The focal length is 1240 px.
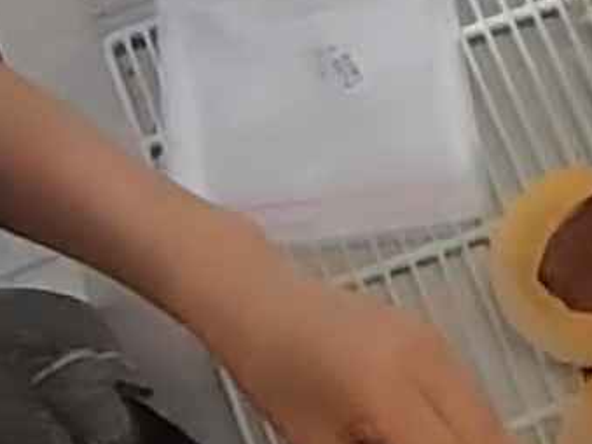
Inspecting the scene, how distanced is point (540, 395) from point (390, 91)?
0.20 m

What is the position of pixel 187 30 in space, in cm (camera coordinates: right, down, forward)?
(-6.4, -11.3, 74.4)

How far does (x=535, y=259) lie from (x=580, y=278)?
0.03m

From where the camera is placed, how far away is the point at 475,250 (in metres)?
0.71

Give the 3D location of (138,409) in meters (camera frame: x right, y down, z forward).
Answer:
(-0.072, 0.086, 0.574)

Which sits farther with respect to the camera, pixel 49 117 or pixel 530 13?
pixel 530 13

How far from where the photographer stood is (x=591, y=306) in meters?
0.64

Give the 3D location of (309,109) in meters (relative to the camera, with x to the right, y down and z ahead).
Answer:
(0.009, -0.066, 0.731)

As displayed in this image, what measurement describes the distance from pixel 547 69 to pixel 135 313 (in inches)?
11.12

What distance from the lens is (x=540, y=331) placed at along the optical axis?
64.5cm

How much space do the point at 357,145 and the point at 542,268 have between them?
141 mm

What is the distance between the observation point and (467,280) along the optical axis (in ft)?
2.32

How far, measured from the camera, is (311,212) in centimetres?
70.3

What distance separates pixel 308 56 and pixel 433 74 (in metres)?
0.07

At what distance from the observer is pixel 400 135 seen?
721 mm

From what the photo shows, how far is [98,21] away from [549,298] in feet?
1.04

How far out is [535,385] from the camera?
677mm

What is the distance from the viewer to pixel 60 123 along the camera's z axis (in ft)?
1.52

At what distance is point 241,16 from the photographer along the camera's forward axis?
0.75 metres
